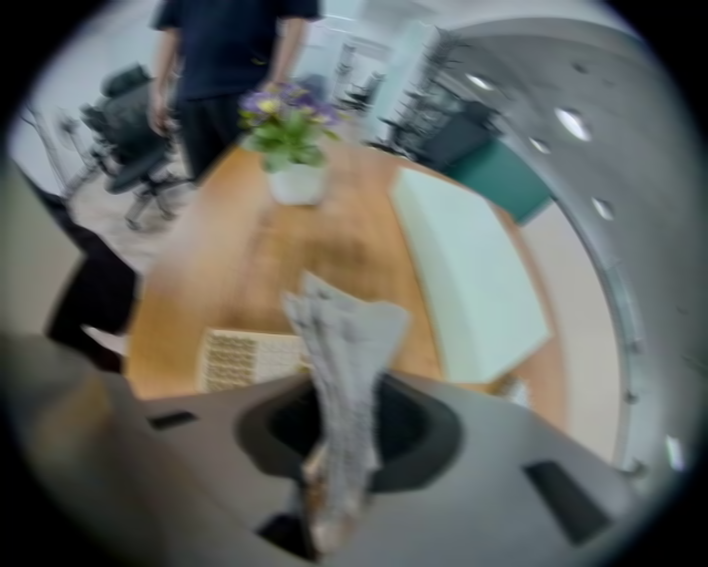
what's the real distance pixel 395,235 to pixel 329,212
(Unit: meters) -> 0.113 m
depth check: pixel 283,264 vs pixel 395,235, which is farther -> Pixel 395,235
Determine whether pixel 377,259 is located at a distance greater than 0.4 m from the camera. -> No
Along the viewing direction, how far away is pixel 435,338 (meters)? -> 0.204 m
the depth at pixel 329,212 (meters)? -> 0.248 m
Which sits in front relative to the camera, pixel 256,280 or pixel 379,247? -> Pixel 256,280
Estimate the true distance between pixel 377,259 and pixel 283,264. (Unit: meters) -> 0.125 m
